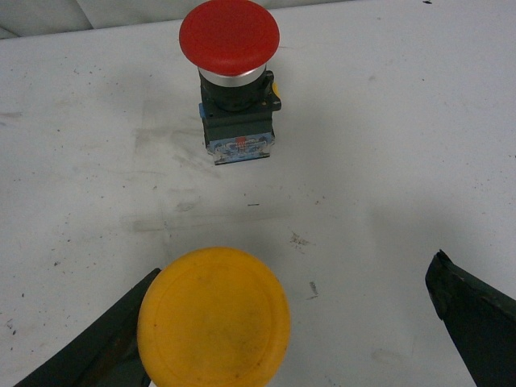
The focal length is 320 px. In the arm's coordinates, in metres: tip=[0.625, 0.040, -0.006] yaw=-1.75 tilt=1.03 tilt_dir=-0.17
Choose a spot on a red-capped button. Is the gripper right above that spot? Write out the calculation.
Red-capped button: at (230, 36)
Spot straight below the gripper: (275, 305)
Offset right in the picture ≈ -0.020 m
Offset up in the picture ≈ 0.084 m
Picture right, in the arm's axes = (cos(yaw), sin(yaw)) = (cos(-1.75), sin(-1.75)) = (-0.178, -0.984)
Picture up, in the arm's axes = (-sin(yaw), cos(yaw)) = (0.984, -0.178)
Move = offset right × picture right + offset up × picture up = -0.020 × (-0.178, -0.984) + 0.084 × (0.984, -0.178) = (0.086, 0.005) m
Target = tip + move = (0.625, 0.040) + (0.086, 0.005) = (0.711, 0.045) m
Length of the move = √(0.086² + 0.005²) = 0.086 m
Lined up (within 0.02 m)? 0.086 ≥ 0.02, so no
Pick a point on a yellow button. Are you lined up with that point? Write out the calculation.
Yellow button: at (214, 317)
Spot straight below the gripper: (275, 305)
Offset right in the picture ≈ -0.018 m
Offset up in the picture ≈ -0.018 m
Picture right, in the arm's axes = (cos(yaw), sin(yaw)) = (cos(-1.75), sin(-1.75)) = (-0.178, -0.984)
Picture up, in the arm's axes = (-sin(yaw), cos(yaw)) = (0.984, -0.178)
Move = offset right × picture right + offset up × picture up = -0.018 × (-0.178, -0.984) + (-0.018) × (0.984, -0.178) = (-0.015, 0.021) m
Target = tip + move = (0.625, 0.040) + (-0.015, 0.021) = (0.610, 0.061) m
Length of the move = √((-0.015)² + 0.021²) = 0.026 m
Lined up (within 0.02 m)? 0.026 ≥ 0.02, so no
